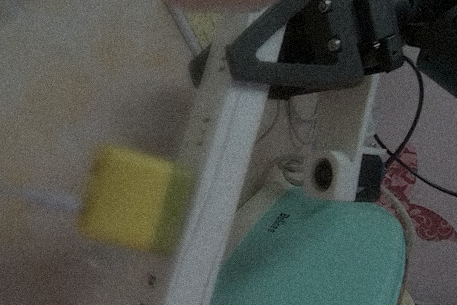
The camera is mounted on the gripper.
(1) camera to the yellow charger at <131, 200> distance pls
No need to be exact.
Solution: 17 centimeters.
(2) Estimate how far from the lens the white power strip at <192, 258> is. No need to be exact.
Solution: 18 centimeters.
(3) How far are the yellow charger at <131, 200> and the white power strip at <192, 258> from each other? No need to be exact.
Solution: 4 centimeters.
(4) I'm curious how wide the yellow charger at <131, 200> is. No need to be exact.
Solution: 5 centimeters.
